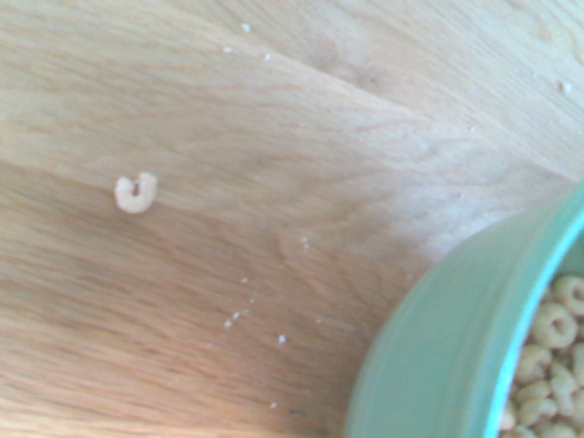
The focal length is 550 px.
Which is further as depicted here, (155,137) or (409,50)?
(409,50)

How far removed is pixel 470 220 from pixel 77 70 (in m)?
0.120

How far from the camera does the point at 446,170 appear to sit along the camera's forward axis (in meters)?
0.173

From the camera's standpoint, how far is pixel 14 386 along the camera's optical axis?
10.8 centimetres

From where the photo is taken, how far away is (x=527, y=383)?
0.481 ft

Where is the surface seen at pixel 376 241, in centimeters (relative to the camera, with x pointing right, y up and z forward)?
(2.3, -0.8, 15.6)

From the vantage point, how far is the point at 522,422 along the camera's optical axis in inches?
5.62

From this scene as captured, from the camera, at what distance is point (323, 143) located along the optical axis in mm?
151

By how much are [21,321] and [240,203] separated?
5.4 centimetres

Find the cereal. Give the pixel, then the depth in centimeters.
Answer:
(554, 327), 15.0 centimeters

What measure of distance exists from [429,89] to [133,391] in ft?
0.396

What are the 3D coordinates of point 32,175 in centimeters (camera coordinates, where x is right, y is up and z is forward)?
(-5.4, 0.8, 11.5)

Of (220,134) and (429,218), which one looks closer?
(220,134)

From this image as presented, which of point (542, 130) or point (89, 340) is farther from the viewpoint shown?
point (542, 130)

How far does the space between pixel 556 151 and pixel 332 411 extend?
12.6cm

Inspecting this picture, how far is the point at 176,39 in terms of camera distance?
13.4 centimetres

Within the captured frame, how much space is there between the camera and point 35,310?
0.367ft

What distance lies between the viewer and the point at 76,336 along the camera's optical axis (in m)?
0.115
